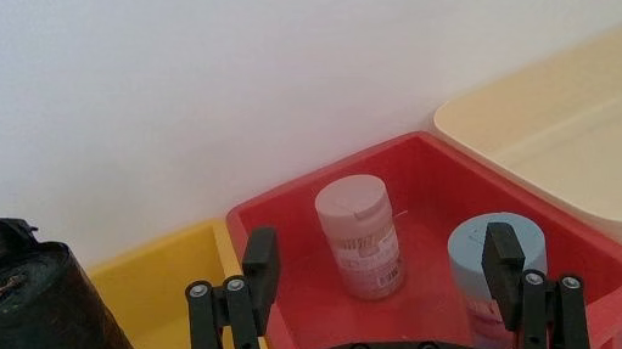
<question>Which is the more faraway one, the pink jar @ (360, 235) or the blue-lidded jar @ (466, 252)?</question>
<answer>The pink jar.</answer>
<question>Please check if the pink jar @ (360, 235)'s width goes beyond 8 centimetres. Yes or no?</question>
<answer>No.</answer>
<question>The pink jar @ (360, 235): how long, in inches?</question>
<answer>3.6 inches.</answer>
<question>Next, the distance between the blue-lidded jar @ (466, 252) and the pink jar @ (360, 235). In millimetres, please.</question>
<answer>88 millimetres.</answer>
